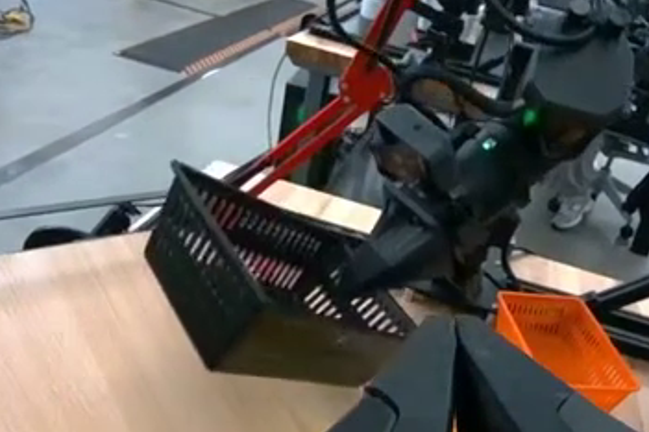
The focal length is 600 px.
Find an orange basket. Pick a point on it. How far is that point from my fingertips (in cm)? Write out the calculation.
Where the fingertips would meet: pixel (462, 345), depth: about 11.0 cm
Orange basket: pixel (544, 322), depth: about 72.4 cm
Ahead = object depth - fingertip depth = 72.4 - 11.0 = 61.4 cm
Right of the fingertips: about 15.6 cm
Down from the fingertips: about 7.9 cm
Straight-line distance = sqrt(ahead^2 + right^2 + down^2) = sqrt(61.4^2 + 15.6^2 + 7.9^2) = 63.8 cm
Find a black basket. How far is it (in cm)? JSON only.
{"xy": [285, 335], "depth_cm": 33.9}
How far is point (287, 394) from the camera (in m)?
0.37
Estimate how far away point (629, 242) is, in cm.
287.2
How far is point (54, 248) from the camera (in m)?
0.44
